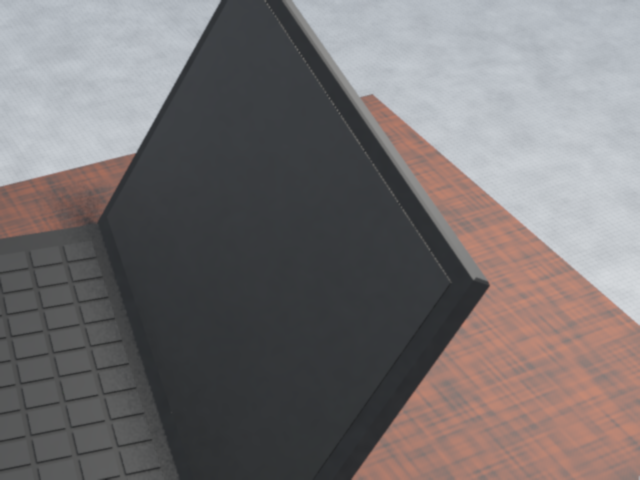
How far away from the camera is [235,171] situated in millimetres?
631

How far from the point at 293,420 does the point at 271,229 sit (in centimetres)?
9.9

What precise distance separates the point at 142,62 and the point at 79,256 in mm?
1542

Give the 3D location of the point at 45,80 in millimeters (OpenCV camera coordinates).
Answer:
(-462, -268, 2167)

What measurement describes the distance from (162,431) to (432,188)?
10.99 inches

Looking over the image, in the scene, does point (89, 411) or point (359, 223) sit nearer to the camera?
point (359, 223)

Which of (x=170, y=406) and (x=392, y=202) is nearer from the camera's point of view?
(x=392, y=202)

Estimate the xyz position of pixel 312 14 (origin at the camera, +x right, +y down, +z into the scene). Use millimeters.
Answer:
(-14, -420, 2400)

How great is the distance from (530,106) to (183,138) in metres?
1.517

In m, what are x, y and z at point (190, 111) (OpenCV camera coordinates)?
(-0.070, -0.069, 0.694)

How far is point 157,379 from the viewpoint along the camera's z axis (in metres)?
0.639

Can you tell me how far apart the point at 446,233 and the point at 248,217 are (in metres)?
0.150

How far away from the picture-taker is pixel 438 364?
68.1 centimetres

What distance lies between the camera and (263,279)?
1.902 feet

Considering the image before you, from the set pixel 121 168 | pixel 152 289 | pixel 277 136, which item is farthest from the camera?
pixel 121 168

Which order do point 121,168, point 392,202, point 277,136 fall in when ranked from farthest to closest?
point 121,168 > point 277,136 > point 392,202

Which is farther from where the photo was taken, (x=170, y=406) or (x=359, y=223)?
(x=170, y=406)

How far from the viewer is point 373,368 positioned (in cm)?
49.2

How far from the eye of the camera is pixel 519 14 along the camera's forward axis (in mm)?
2424

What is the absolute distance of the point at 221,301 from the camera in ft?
1.989

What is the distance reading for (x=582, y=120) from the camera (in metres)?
2.106

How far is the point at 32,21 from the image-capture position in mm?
2345

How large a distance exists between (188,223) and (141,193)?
2.73 inches
